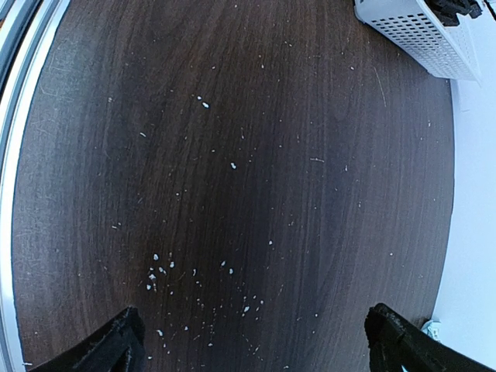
jaw tips to the white perforated basket located at (443, 49) forward along the gripper's axis (mm):
280
the white perforated basket located at (443, 49) height off gripper centerline, wrist view (mm):
up 158
side offset from the gripper to the white perforated basket located at (443, 49) (mm):
right 285
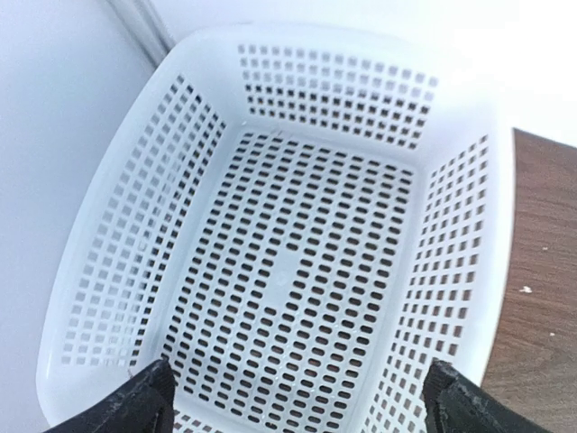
jaw tips to the white perforated basket located at (291, 232) forward along the gripper's axis (mm):
176
side offset from the gripper to the white perforated basket located at (291, 232) (mm):
left 7
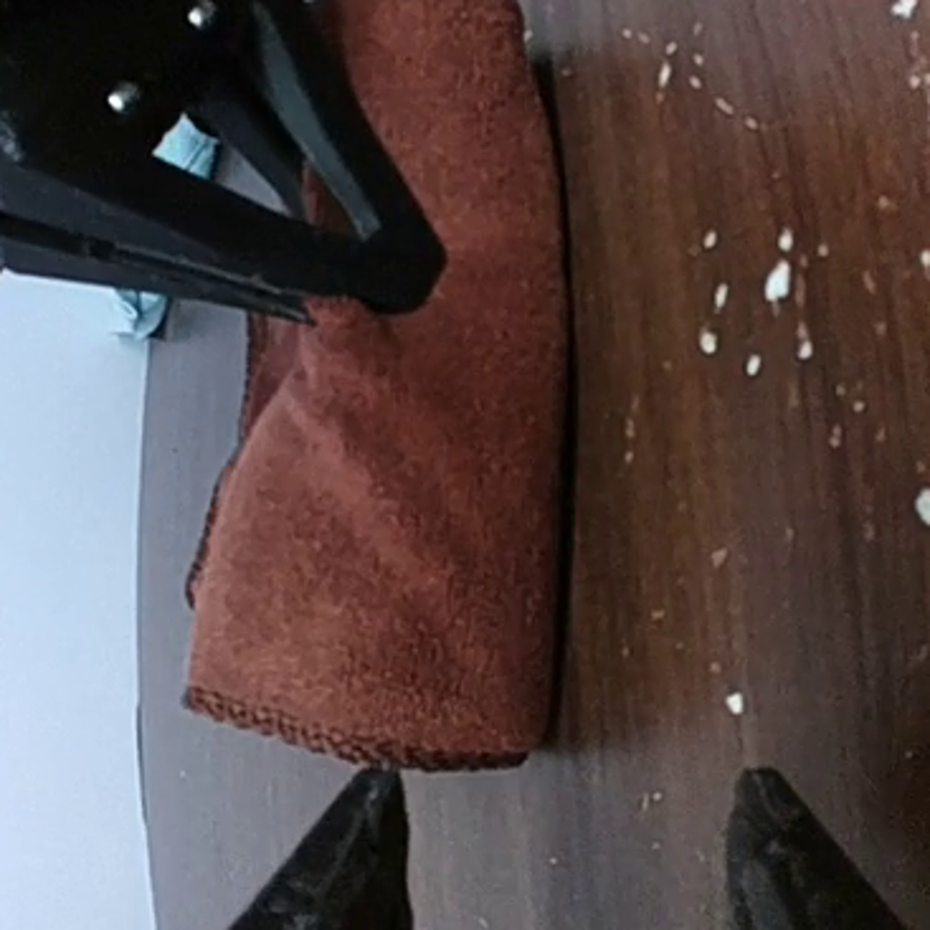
jaw tips to the rust-red towel located at (373, 591) forward along the gripper's axis (mm):
41
side offset from the gripper to the rust-red towel located at (373, 591) (mm):
left 31
